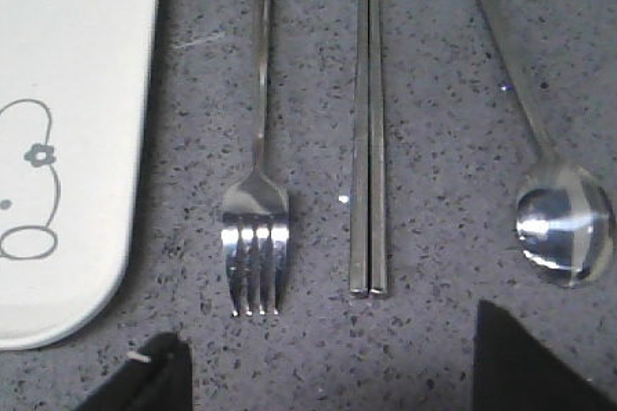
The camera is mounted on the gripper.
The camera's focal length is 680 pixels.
the tray located at x=11, y=82/the fork located at x=258, y=151 closer to jaws: The fork.
